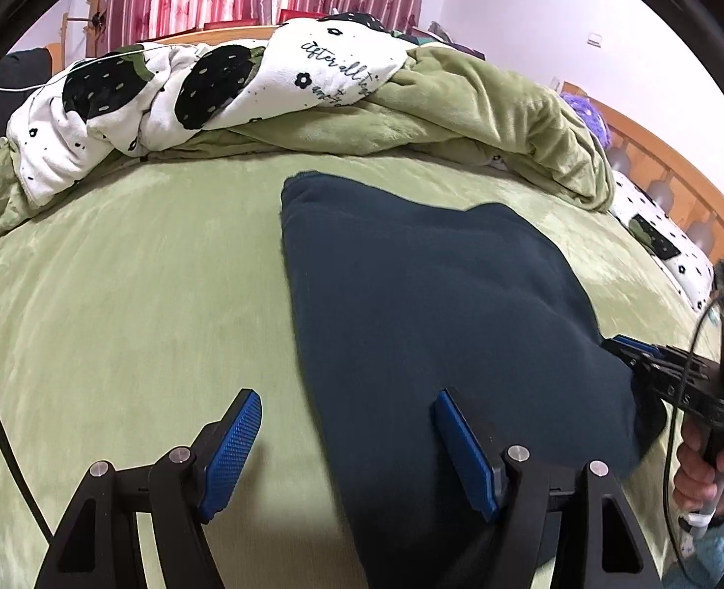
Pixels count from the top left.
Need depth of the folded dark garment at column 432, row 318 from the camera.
16.4 cm
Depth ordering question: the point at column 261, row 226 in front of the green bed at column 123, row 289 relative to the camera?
No
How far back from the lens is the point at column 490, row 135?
46.8 cm
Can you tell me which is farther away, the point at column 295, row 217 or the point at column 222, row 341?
The point at column 295, row 217
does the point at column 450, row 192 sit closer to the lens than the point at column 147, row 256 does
No
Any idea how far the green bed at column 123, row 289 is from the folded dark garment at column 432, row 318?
25.2 cm
